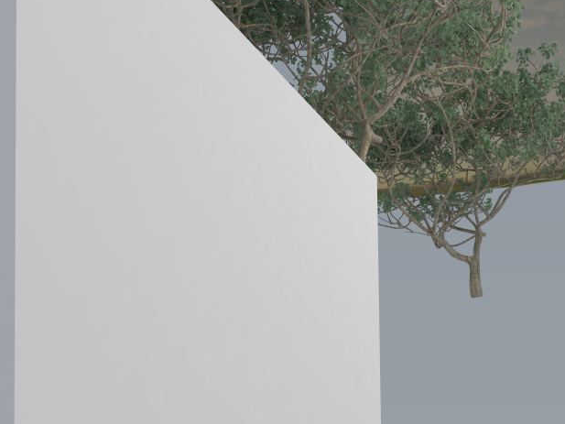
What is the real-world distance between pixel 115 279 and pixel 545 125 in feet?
38.2

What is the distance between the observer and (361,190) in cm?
535

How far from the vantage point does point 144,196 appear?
239cm

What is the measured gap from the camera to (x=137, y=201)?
7.70 feet

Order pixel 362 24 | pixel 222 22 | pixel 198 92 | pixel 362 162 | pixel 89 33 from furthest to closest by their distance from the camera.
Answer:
pixel 362 24 > pixel 362 162 > pixel 222 22 > pixel 198 92 > pixel 89 33

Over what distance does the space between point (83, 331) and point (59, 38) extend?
0.72 m

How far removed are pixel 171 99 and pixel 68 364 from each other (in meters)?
1.01

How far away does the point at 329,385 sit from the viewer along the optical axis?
4.28 metres

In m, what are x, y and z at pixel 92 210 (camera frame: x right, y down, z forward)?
(-0.49, 0.00, 2.11)

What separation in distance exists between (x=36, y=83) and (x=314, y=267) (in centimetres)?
240

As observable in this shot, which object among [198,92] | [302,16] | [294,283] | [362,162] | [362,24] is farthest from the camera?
[302,16]

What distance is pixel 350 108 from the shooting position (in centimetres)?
866

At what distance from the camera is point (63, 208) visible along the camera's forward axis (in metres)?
1.98

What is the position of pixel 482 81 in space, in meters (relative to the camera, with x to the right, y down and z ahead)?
(3.07, -1.99, 12.69)

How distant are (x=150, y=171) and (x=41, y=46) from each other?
1.90 ft

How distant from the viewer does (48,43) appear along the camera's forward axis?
1982mm

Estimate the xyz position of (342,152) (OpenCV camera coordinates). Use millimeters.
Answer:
(354, -348, 4873)

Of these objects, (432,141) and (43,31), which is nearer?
(43,31)

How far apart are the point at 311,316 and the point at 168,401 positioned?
5.50 ft

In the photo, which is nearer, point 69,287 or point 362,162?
point 69,287

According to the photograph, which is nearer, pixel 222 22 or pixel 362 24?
pixel 222 22

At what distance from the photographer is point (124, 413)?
217 cm

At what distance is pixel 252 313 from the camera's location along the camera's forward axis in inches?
126
